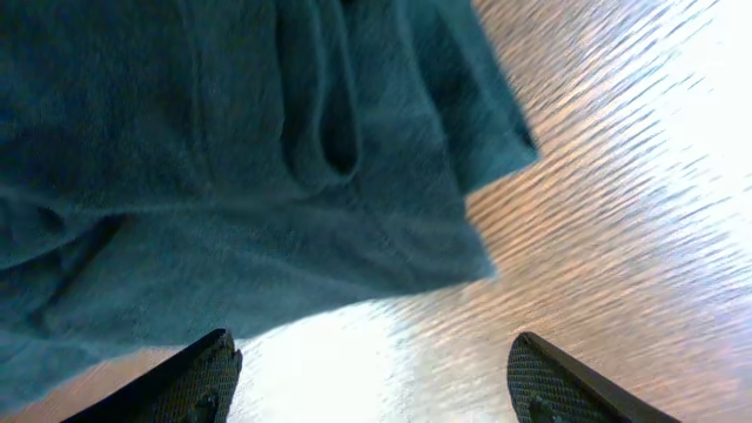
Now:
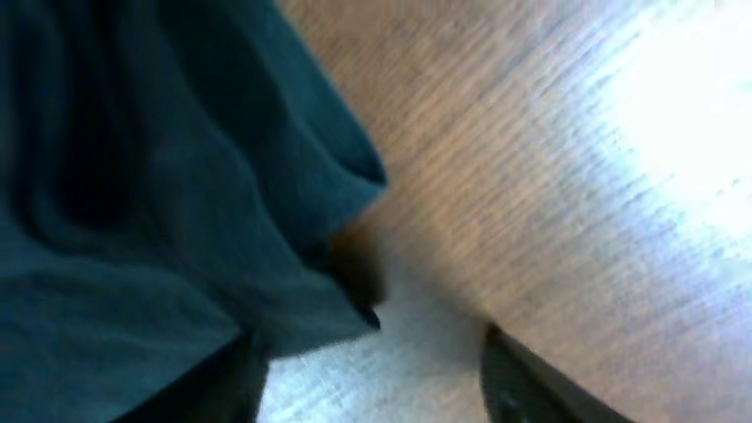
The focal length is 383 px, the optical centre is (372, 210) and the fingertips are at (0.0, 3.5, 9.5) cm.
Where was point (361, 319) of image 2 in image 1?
[482, 265]
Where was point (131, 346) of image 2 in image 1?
[282, 270]
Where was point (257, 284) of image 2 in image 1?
[419, 230]
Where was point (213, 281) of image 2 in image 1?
[382, 225]
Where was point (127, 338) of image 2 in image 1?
[282, 267]
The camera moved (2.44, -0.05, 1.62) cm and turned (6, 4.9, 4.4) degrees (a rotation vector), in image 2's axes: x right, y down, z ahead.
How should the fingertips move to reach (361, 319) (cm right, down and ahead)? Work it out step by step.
Same point in image 1: (482, 265)
Lens distortion: small
Without the rotation = (482, 265) rotated by (-6, -4.9, -4.4) degrees = (454, 298)
Shift in x = 454 − 361 = 93 px
Pixels from centre = 454 − 372 = 82 px
Depth = (focal length × move right − pixels from centre × move ahead) ÷ shift = (383 × 2.44 − 82 × 1.62) ÷ 93 = (934.52 − 132.84) ÷ 93 = 801.68 ÷ 93 = 8.6 cm
Right of the camera = (x − centre x) × depth ÷ focal length = (361 − 372) × 8.6 ÷ 383 = -0.2 cm
Down from the camera = (y − centre y) × depth ÷ focal length = (319 − 210) × 8.6 ÷ 383 = 2.4 cm
Offset = (right, down, depth) − fingertips = (-0.2, 2.4, 8.6) − (0.0, 3.5, 9.5) = (-0.2, -1.1, -0.9) cm
Between the fingers? maybe
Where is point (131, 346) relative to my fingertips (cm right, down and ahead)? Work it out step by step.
Same point in image 1: (282, 270)
Lens distortion: small
Without the rotation = (282, 270) rotated by (-6, -4.9, -4.4) degrees = (251, 322)
Shift in x = 251 − 131 = 120 px
Pixels from centre = 251 − 372 = -121 px
Depth = (focal length × move right − pixels from centre × move ahead) ÷ shift = (383 × 2.44 − (-121) × 1.62) ÷ 120 = (934.52 − (-196.02)) ÷ 120 = 1130.54 ÷ 120 = 9.4 cm
Right of the camera = (x − centre x) × depth ÷ focal length = (131 − 372) × 9.4 ÷ 383 = -5.9 cm
Down from the camera = (y − centre y) × depth ÷ focal length = (346 − 210) × 9.4 ÷ 383 = 3.3 cm
Offset = (right, down, depth) − fingertips = (-5.9, 3.3, 9.4) − (0.0, 3.5, 9.5) = (-5.9, -0.2, -0.1) cm
Between the fingers? no
